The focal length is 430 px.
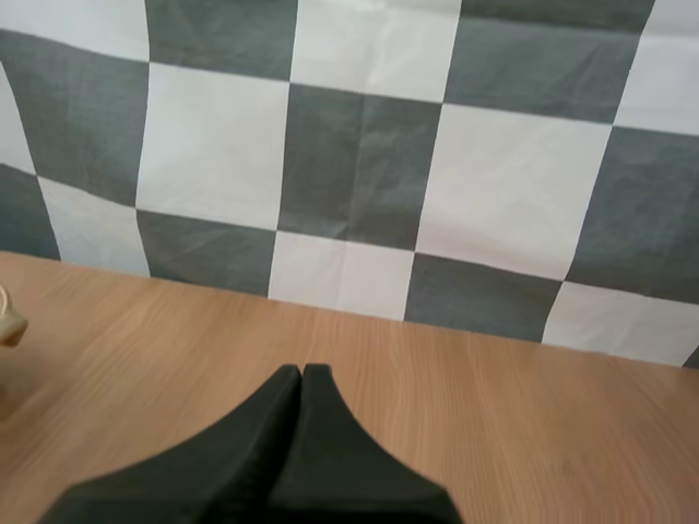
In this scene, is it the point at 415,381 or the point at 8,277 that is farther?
the point at 8,277

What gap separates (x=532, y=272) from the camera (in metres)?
0.447

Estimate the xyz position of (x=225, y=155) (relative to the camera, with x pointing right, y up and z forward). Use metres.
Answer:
(-0.138, 0.121, 0.460)

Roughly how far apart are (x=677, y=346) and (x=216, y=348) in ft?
1.589

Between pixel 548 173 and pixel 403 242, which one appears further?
pixel 403 242

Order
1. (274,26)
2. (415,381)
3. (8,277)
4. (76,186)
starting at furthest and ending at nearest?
(76,186)
(8,277)
(274,26)
(415,381)

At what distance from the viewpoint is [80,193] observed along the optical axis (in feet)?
1.636

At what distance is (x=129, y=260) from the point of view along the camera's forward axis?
0.512 meters

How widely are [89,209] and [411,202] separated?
382mm

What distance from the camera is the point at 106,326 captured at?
40.2cm

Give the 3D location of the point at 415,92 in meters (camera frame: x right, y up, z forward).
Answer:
(0.063, 0.173, 0.417)

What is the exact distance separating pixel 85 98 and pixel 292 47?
23.7 cm

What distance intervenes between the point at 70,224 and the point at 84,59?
7.84 inches

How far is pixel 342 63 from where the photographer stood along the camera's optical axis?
16.57 inches

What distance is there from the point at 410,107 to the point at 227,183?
212 millimetres

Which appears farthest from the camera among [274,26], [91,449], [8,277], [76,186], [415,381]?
[76,186]

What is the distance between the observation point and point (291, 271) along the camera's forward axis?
483 mm

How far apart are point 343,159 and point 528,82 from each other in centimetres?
19.2

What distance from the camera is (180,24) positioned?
1.402 feet

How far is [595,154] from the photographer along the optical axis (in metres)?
0.399

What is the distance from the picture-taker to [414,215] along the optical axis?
0.453 metres

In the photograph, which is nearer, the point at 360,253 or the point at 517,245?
the point at 517,245

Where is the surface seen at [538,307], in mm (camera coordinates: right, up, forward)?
(204, -45, 461)
